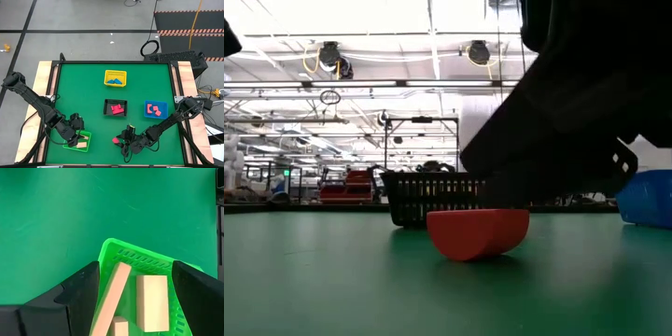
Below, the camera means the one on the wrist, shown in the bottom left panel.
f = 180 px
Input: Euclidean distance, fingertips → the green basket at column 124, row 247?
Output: 2.3in
